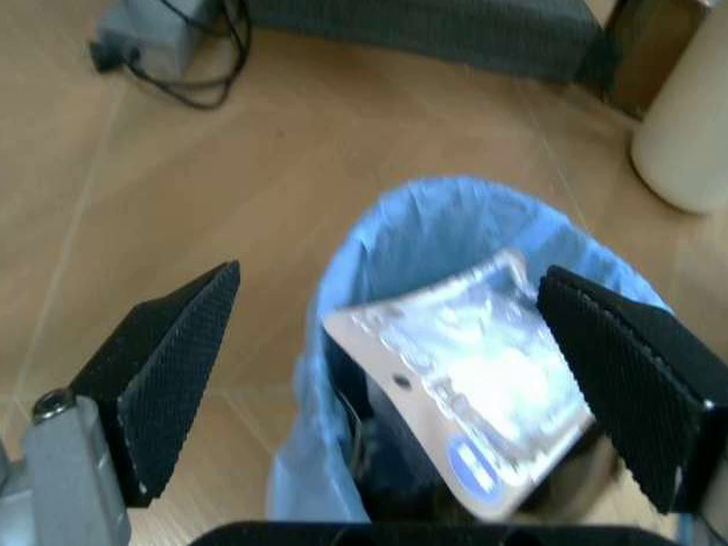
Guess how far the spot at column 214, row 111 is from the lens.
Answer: Its depth is about 62.6cm.
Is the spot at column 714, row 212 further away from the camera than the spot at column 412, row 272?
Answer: yes
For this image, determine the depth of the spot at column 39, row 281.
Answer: The camera is 43.0cm from the spot at column 39, row 281.
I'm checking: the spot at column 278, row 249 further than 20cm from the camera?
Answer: yes
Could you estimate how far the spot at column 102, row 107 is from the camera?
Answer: Close to 57.7cm.
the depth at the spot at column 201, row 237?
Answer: Approximately 50.6cm.
